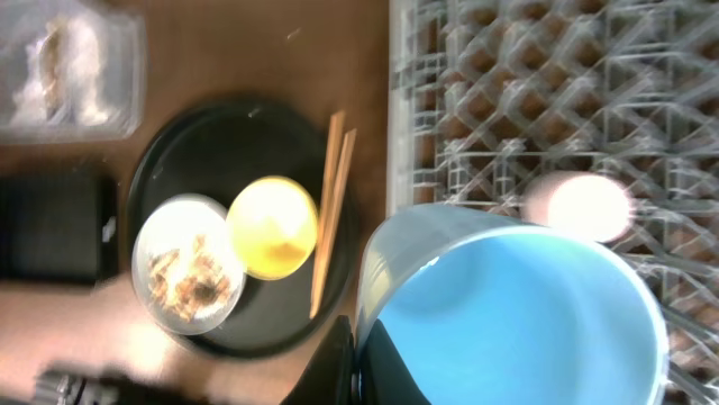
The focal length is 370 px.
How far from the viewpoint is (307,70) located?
1.617 ft

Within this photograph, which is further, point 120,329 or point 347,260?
point 120,329

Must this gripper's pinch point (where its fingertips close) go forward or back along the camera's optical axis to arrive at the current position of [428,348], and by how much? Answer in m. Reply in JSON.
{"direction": "forward", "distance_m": 0.063}

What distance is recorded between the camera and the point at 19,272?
630 mm

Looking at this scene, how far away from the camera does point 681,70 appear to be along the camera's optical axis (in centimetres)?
36.3

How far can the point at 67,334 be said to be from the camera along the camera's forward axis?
601 mm

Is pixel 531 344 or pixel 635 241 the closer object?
pixel 531 344

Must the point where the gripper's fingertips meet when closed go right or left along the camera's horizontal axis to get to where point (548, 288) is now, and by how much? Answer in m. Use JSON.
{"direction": "right", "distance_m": 0.071}

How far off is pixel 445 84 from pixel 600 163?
18.6 centimetres

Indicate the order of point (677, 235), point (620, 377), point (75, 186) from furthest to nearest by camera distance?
point (75, 186)
point (677, 235)
point (620, 377)

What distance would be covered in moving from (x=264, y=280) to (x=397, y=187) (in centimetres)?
22.9

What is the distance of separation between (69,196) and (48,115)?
136mm

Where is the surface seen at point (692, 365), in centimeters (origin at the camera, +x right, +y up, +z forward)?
(33.7, -16.4, 36.3)

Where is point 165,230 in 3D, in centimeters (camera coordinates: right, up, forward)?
(-28.3, -4.2, 53.8)

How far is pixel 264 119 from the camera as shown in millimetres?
504

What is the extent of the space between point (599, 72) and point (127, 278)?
27.34 inches

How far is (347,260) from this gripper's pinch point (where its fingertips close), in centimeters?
37.5

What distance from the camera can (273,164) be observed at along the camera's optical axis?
500mm

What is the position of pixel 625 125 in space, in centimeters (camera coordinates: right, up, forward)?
(28.0, 7.9, 37.6)

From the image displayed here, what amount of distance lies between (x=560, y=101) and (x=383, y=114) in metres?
0.20

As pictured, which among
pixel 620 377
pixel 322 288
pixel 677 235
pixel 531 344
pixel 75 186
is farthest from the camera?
pixel 75 186

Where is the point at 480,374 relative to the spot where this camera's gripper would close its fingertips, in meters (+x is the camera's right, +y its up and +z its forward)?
(0.050, -0.035, 0.052)

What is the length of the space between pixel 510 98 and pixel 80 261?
0.69m

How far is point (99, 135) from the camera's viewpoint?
588 millimetres

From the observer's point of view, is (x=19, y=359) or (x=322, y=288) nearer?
(x=322, y=288)

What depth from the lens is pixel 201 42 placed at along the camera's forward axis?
1.774 ft

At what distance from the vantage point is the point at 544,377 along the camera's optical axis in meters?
0.13
